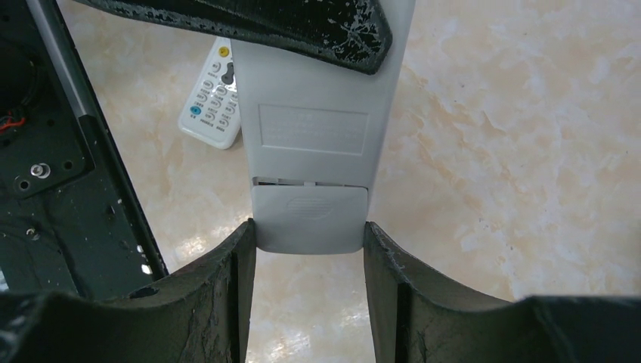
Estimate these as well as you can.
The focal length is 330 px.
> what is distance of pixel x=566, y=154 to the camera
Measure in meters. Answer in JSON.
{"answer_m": 0.279}
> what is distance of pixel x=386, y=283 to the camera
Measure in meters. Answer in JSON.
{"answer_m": 0.093}
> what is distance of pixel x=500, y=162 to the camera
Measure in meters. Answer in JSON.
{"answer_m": 0.280}
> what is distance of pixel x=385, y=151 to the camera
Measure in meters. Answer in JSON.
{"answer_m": 0.281}
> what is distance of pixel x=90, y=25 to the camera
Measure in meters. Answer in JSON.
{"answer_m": 0.290}
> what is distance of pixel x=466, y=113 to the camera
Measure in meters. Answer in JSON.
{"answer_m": 0.282}
